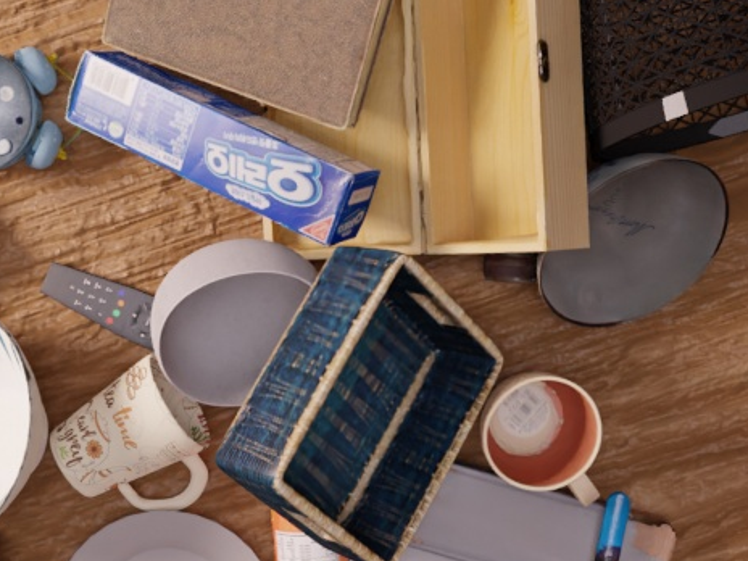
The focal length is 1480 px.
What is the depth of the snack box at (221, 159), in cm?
104.7
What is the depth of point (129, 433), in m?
1.074
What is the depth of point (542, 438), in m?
1.050
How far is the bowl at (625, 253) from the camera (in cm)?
108.4
